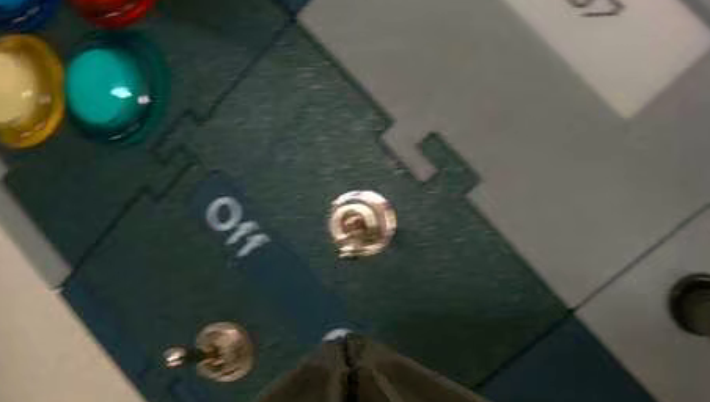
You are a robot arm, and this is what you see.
- How far back from the lens is the point at (112, 313)?
- 197 mm
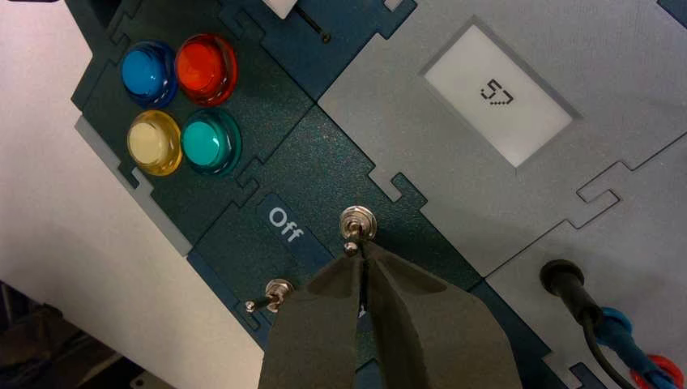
- How far back from the lens is the top switch located at (357, 223)?
- 149 mm
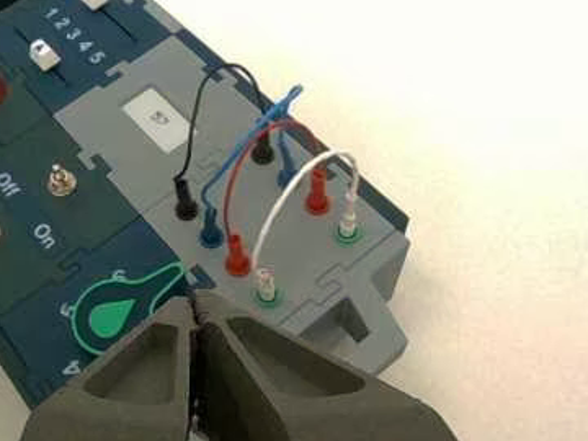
- How far back from the lens is the green-ringed knob located at (113, 314)?
- 336 mm
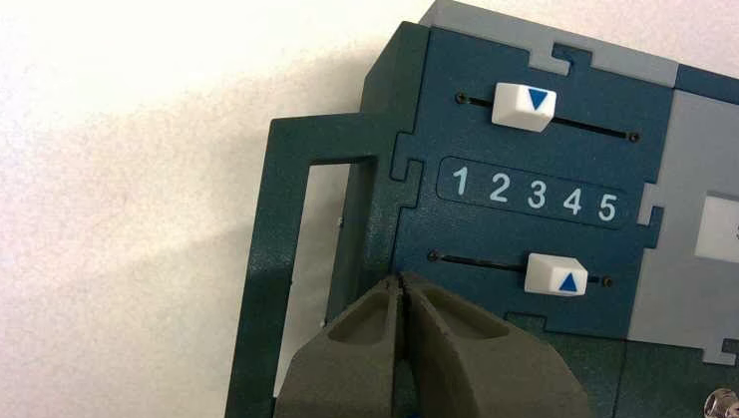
- How far back from the lens is the point at (369, 307)?
- 106 mm
